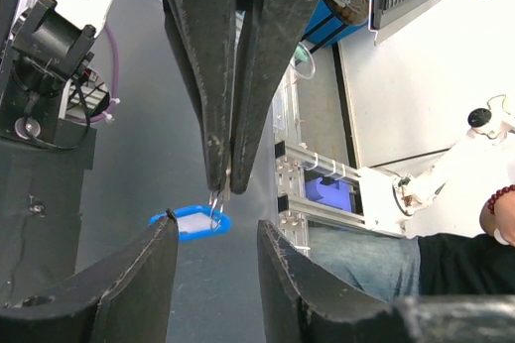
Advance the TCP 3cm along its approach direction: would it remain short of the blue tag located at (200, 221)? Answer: No.
